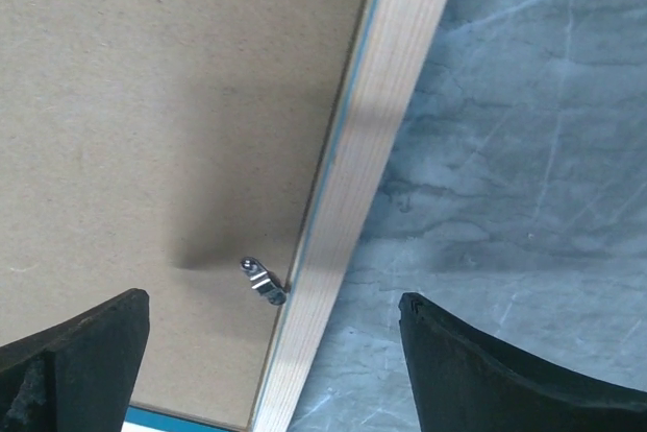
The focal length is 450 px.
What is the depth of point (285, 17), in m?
0.115
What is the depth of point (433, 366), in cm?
11.3
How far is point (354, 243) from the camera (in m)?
0.148
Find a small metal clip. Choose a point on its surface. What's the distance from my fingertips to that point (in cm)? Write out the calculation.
Where the fingertips would meet: pixel (271, 300), depth ≈ 14.9 cm
Small metal clip: pixel (267, 286), depth ≈ 16.6 cm
Ahead = object depth - fingertip depth = 16.6 - 14.9 = 1.7 cm
Right of the fingertips ≈ -0.2 cm
Down from the fingertips ≈ -0.3 cm
Straight-line distance = √(ahead² + right² + down²) = √(1.7² + (-0.2)² + (-0.3)²) = 1.7 cm
